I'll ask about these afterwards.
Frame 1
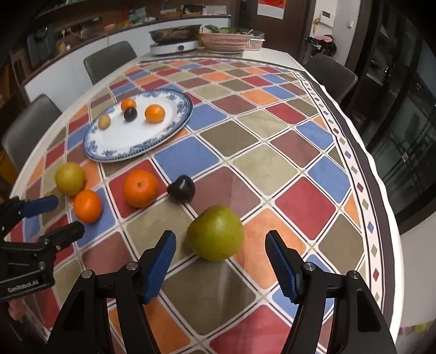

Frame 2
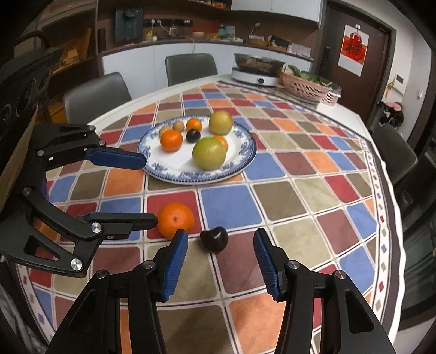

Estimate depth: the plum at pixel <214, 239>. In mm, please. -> 164
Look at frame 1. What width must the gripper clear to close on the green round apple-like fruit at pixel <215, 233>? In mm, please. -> 47
